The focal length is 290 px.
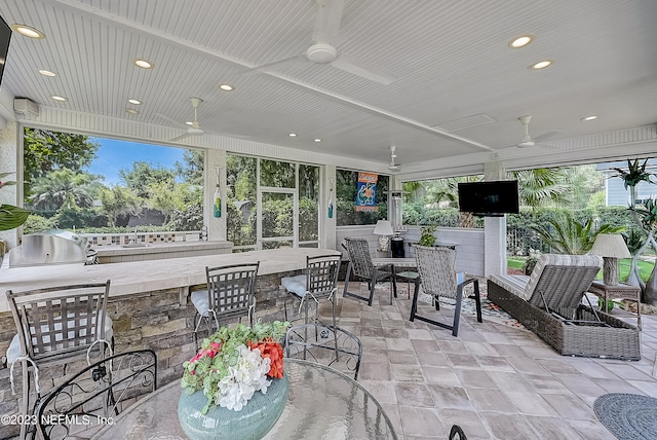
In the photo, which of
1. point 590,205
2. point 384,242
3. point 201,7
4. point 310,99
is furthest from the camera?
point 384,242

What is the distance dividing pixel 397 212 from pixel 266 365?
803 centimetres

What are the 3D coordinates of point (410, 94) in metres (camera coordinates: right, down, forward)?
(0.98, -1.52, 3.51)

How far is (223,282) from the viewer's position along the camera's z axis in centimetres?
226

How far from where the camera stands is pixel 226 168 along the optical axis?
555 cm

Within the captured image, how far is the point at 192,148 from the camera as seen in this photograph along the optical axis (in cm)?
520

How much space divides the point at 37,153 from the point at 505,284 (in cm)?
687

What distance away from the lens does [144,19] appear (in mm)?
2143

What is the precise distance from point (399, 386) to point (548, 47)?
317cm

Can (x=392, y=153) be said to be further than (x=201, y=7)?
Yes

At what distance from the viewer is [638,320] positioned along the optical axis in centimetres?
359

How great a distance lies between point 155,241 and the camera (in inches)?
190

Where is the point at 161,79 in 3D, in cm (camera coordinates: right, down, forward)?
(-180, -151, 314)

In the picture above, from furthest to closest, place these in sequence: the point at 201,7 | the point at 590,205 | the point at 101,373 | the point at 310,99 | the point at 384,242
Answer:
the point at 384,242, the point at 590,205, the point at 310,99, the point at 201,7, the point at 101,373

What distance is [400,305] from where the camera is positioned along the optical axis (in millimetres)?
4594

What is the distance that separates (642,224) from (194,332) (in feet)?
20.8

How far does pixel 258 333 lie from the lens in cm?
110

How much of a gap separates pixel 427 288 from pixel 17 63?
5088 mm

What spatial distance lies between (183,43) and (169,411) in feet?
8.60

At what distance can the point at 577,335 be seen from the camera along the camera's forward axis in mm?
2965

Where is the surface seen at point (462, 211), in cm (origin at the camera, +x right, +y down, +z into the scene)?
(314, -20, 681)

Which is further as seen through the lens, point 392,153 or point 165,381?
point 392,153

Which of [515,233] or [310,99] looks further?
[515,233]
